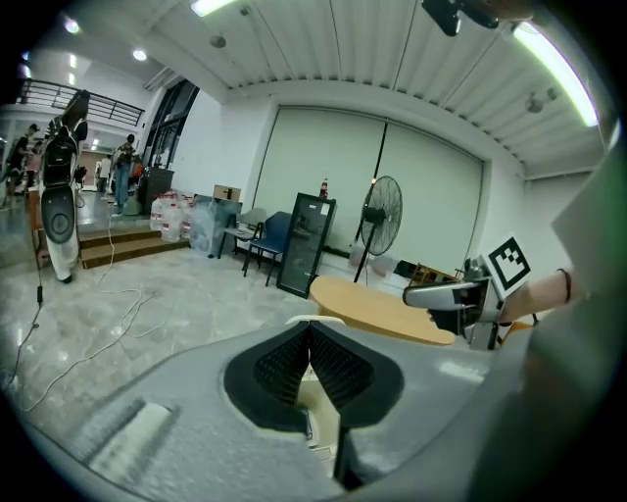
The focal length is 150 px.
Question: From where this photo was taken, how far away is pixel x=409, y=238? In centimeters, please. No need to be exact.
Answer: 186

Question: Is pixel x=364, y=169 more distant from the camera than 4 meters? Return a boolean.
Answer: false

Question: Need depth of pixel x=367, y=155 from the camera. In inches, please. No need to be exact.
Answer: 71

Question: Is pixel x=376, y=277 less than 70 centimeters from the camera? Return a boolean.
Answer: false

